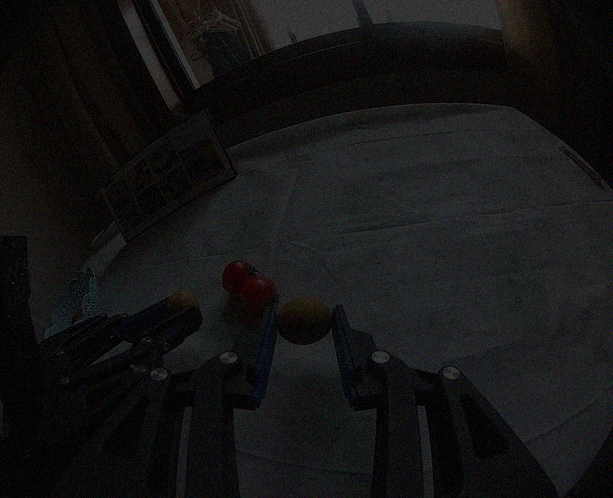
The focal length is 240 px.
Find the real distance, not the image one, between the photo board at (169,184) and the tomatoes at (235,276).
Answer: ~31.4 centimetres
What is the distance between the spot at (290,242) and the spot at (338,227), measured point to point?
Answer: ~4.5 centimetres
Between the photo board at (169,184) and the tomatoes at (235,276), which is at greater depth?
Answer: the photo board
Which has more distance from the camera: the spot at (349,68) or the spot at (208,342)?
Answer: the spot at (349,68)
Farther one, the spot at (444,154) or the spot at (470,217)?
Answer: the spot at (444,154)
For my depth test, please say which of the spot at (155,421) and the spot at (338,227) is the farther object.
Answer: the spot at (338,227)
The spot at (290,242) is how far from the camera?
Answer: ~21.8 centimetres
